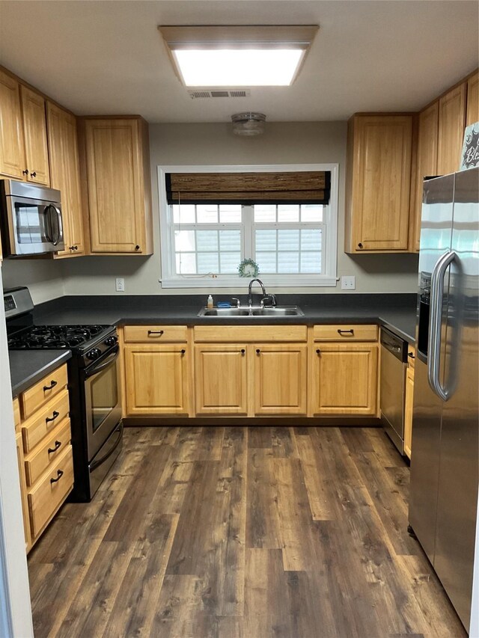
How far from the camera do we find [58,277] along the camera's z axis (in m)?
4.12

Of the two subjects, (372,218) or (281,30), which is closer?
(281,30)

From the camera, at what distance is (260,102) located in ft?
11.1

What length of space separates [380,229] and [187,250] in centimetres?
161

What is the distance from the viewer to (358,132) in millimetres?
3721

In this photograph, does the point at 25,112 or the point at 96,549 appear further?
the point at 25,112

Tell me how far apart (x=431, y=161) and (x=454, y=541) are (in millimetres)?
2507

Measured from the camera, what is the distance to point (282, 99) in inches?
130

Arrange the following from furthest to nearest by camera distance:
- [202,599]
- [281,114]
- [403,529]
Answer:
[281,114]
[403,529]
[202,599]

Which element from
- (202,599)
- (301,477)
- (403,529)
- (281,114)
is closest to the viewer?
(202,599)

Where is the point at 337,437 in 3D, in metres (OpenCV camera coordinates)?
(0.74, 0.89, 3.70)

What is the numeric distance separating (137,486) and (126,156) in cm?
240

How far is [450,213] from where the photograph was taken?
1929 mm

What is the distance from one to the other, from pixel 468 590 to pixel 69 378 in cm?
211

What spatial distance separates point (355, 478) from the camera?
307 centimetres

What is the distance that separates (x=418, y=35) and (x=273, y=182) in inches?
75.3

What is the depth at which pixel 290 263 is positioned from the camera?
427 centimetres

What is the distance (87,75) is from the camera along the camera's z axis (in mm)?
2803

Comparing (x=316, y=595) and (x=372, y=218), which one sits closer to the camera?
(x=316, y=595)

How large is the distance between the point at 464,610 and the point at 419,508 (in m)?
0.51

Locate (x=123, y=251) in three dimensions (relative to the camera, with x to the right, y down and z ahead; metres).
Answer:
(-0.91, -0.53, 3.89)

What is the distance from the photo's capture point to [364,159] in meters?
3.76

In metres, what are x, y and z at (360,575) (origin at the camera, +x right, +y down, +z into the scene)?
(0.53, 1.14, 2.19)
